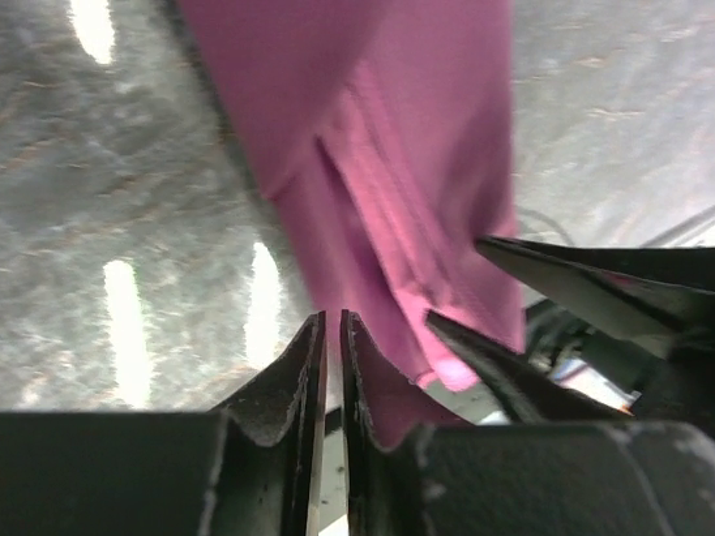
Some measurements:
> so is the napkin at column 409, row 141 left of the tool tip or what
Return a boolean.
false
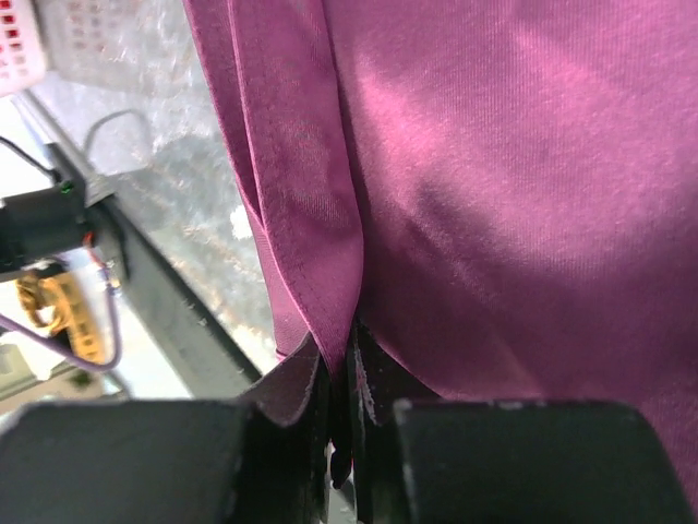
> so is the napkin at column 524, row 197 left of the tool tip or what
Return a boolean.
false
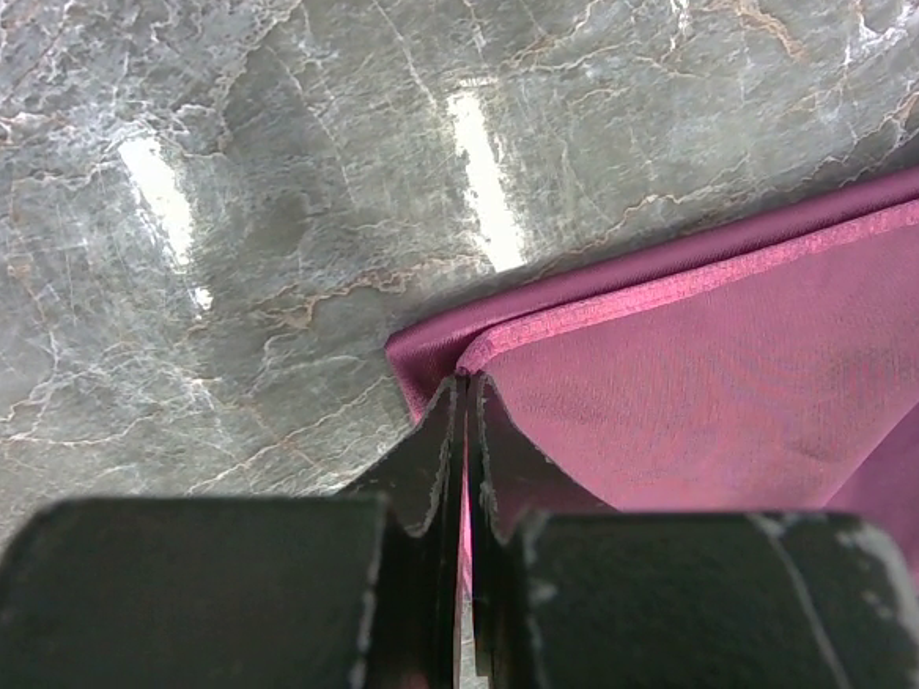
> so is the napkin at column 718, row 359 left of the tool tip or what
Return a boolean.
false
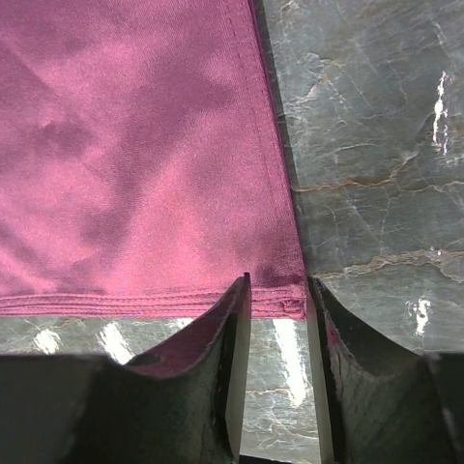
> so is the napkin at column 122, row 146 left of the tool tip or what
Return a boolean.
true
